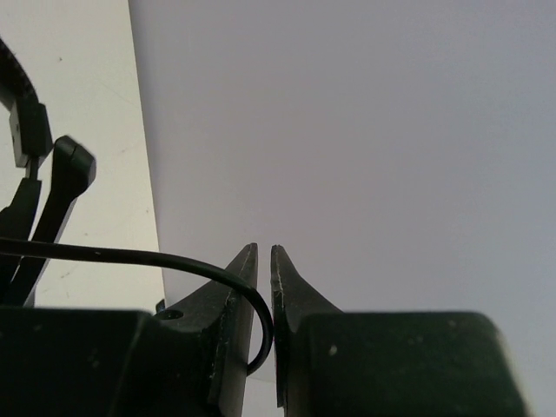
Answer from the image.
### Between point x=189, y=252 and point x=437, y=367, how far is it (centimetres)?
73.8

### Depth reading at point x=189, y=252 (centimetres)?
73.7

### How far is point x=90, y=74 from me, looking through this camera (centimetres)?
54.1

